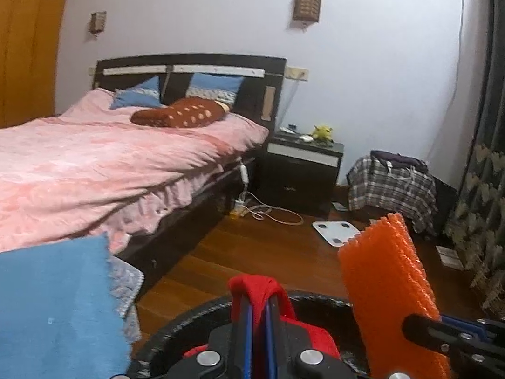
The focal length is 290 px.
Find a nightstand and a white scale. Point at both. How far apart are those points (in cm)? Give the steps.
Nightstand: pixel (304, 167), depth ≈ 176.6 cm
White scale: pixel (337, 232), depth ≈ 169.1 cm
Difference across the image ≈ 45.1 cm
Depth difference = 176.6 − 169.1 = 7.5 cm
Distance = √(difference across the image² + depth difference²) = √(45.1² + 7.5²) = 45.7 cm
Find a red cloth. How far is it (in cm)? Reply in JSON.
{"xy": [258, 291], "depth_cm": 11.2}
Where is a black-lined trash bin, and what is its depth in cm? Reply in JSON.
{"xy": [183, 330], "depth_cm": 30.0}
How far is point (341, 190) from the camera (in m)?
2.025
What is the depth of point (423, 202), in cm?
171.6
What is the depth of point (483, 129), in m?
1.295
